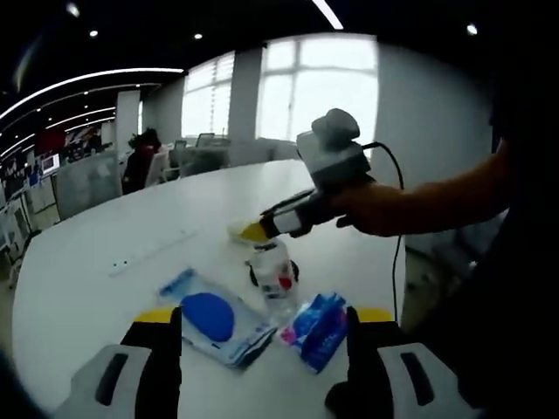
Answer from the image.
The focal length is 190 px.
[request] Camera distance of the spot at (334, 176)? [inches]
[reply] 6.8 inches
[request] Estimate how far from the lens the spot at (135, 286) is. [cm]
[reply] 30.9 centimeters
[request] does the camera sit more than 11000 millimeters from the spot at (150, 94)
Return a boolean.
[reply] false
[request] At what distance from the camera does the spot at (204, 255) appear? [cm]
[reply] 43.9 centimeters
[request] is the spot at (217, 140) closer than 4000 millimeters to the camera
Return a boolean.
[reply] true
